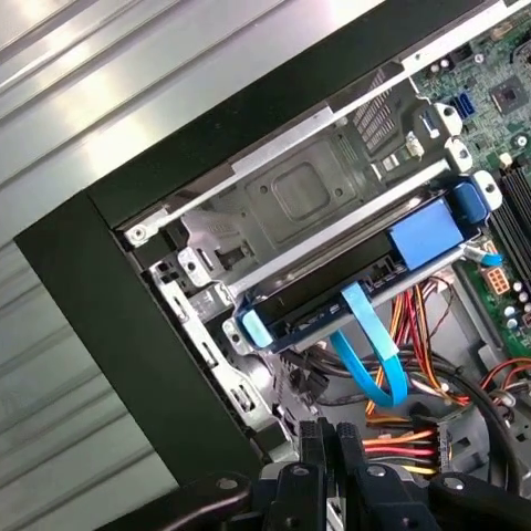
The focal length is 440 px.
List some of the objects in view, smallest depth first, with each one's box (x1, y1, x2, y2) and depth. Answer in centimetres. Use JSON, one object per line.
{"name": "blue ribbon cable", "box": [331, 283, 407, 408], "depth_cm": 18.5}
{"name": "blue ribbon cable", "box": [481, 253, 503, 267], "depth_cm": 28.4}

